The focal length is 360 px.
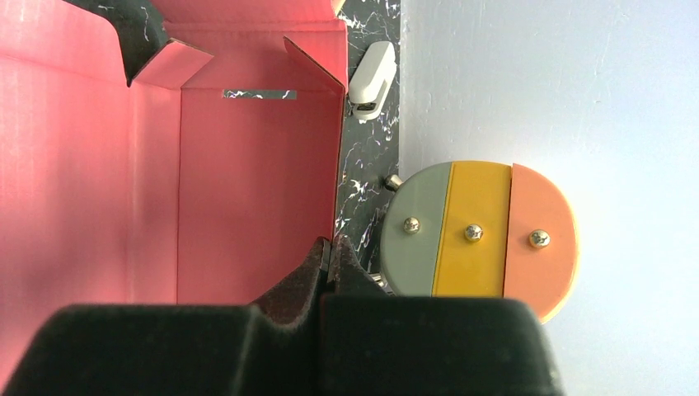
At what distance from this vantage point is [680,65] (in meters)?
0.457

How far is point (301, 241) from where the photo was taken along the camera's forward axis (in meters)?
0.160

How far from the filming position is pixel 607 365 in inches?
24.63

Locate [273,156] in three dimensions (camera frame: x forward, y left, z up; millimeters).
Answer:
(160, 34, 20)

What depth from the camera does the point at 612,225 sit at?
0.549 m

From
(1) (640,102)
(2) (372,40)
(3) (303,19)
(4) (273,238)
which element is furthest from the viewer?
(1) (640,102)

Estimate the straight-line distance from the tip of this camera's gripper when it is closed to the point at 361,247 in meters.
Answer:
0.319

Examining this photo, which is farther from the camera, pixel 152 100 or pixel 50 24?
pixel 152 100

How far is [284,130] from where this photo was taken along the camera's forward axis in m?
0.156

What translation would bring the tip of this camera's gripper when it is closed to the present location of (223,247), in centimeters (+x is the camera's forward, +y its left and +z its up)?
(2.1, 5.2, -0.4)

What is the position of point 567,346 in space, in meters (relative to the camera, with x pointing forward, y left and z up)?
(0.644, -0.396, -0.263)

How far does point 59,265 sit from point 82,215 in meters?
0.018

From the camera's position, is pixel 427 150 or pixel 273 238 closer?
pixel 273 238

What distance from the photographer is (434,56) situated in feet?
1.857

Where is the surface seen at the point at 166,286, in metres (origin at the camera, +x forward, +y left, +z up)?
(0.171, 0.089, -0.041)

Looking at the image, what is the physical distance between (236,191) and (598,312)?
0.672 meters

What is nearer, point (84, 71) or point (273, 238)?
point (84, 71)

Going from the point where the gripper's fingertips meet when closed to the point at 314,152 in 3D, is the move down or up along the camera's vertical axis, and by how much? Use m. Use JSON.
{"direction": "up", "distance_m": 0.039}

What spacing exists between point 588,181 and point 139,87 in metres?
0.601

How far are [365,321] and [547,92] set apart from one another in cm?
59.8

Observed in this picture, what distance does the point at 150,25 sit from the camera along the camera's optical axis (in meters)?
0.151

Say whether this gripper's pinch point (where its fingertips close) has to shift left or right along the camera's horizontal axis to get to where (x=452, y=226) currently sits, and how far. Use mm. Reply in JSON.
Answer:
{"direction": "right", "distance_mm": 140}

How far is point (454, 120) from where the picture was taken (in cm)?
58.9

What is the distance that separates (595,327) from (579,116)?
0.366 metres

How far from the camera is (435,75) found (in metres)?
0.576

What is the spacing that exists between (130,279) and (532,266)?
40.4 cm

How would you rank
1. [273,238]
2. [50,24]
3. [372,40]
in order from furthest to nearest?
1. [372,40]
2. [273,238]
3. [50,24]
